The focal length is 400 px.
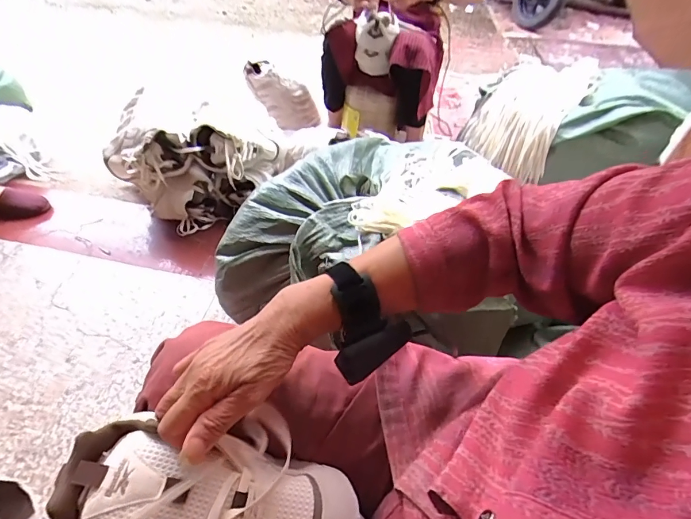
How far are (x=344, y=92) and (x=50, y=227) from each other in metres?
0.995

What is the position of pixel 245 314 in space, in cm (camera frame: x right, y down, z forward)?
(-20.2, 11.1, 80.7)

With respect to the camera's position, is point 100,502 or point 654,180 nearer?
point 654,180

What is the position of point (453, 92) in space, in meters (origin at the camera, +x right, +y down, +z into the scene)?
(0.630, -0.967, 2.324)

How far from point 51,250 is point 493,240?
45.77 inches

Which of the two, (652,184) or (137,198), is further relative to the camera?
(137,198)

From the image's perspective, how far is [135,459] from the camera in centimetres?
30.7

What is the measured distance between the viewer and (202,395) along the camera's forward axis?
11.87 inches

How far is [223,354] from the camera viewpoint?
0.318 meters

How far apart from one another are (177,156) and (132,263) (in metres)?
0.304

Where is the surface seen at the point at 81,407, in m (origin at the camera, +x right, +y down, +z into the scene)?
(-0.519, 0.292, 0.788)

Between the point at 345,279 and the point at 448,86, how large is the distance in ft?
7.656

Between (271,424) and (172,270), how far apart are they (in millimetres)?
823

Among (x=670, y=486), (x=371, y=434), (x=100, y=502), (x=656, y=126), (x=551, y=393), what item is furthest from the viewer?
(x=656, y=126)

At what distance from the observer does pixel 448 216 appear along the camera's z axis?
0.350 meters

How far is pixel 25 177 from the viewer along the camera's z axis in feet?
4.104

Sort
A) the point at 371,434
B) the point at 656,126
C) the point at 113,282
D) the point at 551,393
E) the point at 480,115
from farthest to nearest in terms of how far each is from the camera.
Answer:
the point at 480,115, the point at 656,126, the point at 113,282, the point at 371,434, the point at 551,393

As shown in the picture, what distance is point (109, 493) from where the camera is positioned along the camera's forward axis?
29.2 cm

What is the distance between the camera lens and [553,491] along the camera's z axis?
193mm

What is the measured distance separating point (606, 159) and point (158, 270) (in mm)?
1319

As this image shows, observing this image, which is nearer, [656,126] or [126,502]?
[126,502]

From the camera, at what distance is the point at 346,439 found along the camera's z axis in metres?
0.364

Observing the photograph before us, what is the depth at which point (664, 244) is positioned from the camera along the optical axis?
0.226 meters
